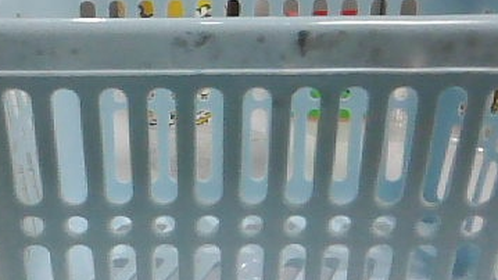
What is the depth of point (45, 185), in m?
0.29
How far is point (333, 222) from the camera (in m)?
0.29
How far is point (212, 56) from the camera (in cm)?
24.1
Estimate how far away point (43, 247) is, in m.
0.30
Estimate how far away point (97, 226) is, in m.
0.30
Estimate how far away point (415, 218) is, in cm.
29.4
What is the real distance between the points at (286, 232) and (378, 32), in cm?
9.8
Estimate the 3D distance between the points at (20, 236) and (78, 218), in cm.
2.9
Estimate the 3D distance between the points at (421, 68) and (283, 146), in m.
0.06
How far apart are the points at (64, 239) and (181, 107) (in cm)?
8.0
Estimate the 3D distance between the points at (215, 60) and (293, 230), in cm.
9.2
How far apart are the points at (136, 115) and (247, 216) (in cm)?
6.5
